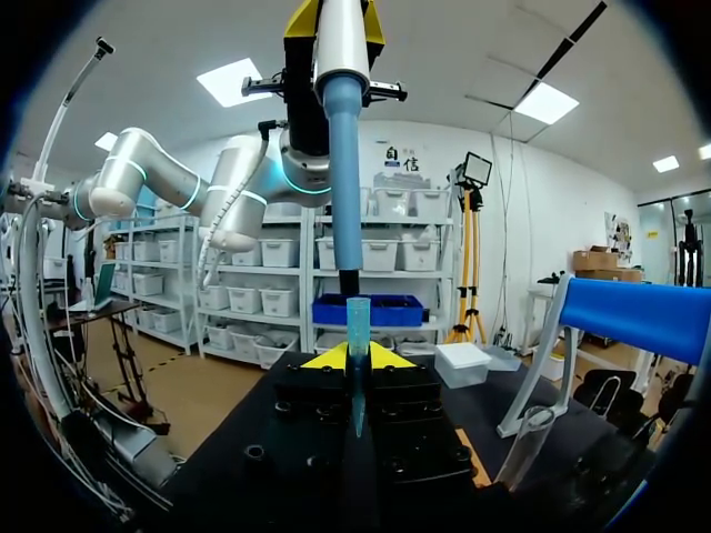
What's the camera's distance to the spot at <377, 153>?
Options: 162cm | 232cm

232cm

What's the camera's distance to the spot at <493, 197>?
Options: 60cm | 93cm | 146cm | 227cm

227cm

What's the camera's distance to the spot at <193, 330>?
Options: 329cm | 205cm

205cm

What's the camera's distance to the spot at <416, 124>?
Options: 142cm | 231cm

231cm

